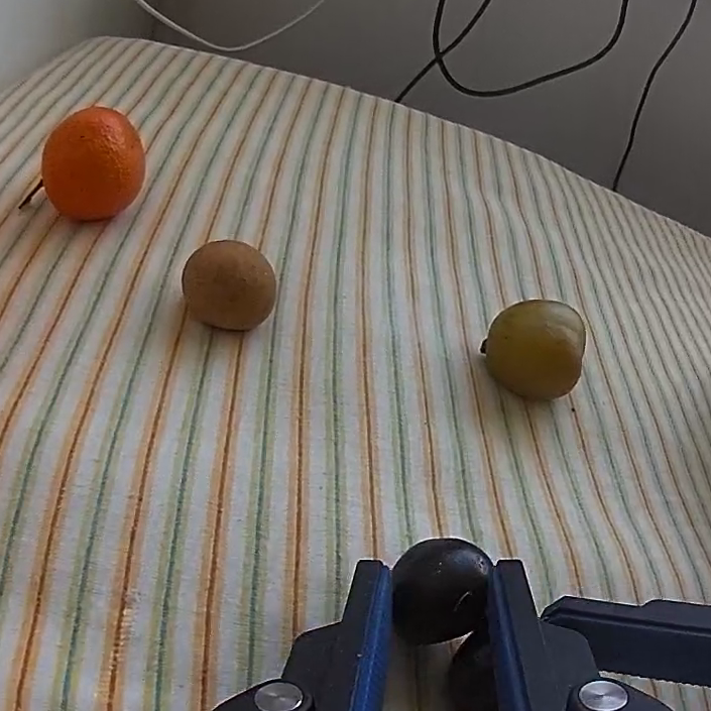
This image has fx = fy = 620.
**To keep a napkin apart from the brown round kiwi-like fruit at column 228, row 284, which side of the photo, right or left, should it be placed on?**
right

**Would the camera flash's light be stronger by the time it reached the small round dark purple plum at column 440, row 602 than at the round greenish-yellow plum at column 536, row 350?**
yes

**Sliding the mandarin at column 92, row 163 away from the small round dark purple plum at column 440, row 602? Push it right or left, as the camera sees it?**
left

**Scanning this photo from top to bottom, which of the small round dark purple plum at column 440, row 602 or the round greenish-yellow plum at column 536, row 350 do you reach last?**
the small round dark purple plum

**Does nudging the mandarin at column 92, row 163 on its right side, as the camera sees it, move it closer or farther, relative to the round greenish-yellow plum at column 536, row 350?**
farther

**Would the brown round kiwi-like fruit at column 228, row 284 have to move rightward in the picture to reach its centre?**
yes

